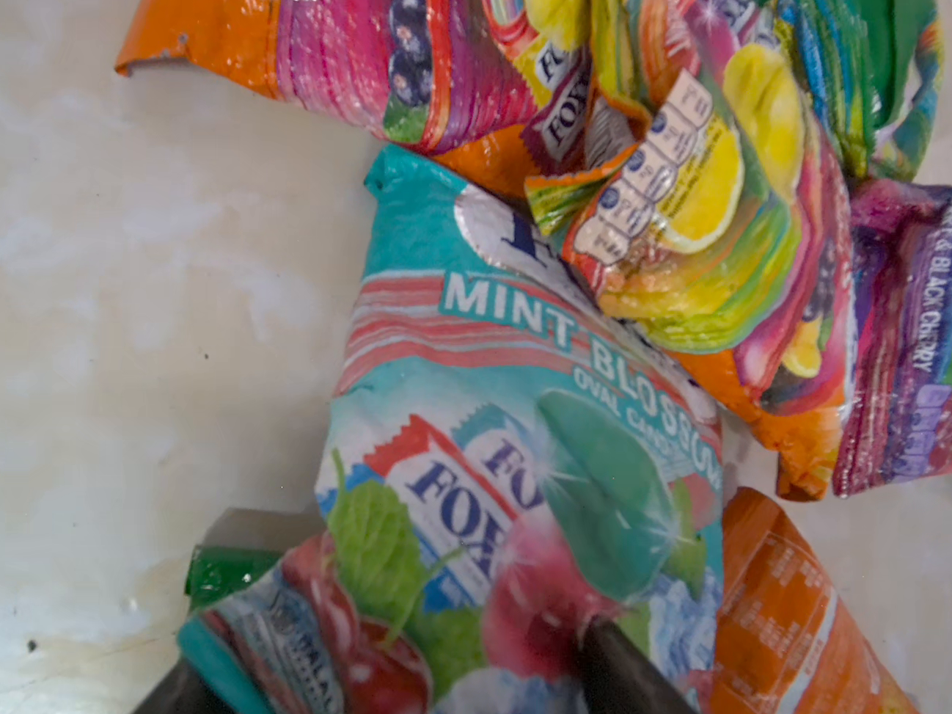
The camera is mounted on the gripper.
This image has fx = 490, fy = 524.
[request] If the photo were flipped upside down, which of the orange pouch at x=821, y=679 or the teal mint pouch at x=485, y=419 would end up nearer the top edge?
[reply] the orange pouch
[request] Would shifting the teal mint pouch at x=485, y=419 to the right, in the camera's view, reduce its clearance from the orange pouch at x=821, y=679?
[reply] yes
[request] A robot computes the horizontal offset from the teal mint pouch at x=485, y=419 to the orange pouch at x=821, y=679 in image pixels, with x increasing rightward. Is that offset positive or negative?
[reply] positive
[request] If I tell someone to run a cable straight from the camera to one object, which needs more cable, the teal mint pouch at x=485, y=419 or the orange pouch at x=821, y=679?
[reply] the orange pouch
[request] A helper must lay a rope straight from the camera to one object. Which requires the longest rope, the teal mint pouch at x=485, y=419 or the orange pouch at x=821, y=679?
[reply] the orange pouch
